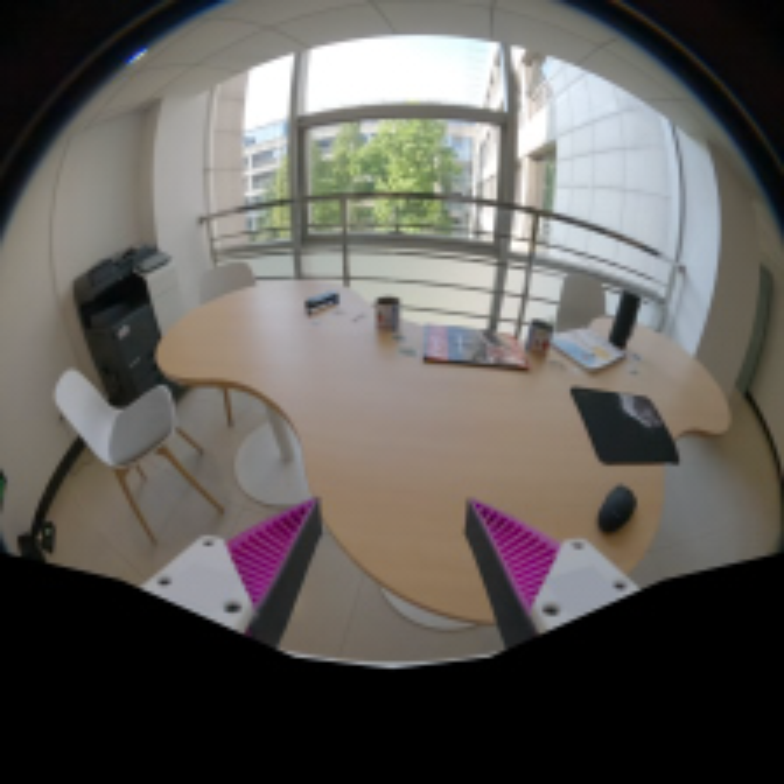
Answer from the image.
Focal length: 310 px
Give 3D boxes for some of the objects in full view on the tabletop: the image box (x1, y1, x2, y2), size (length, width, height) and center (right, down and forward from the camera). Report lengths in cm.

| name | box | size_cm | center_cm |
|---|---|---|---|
| black computer mouse | [598, 486, 637, 532] | [7.6, 6.1, 4.5] | [36.7, 19.5, 36.9] |

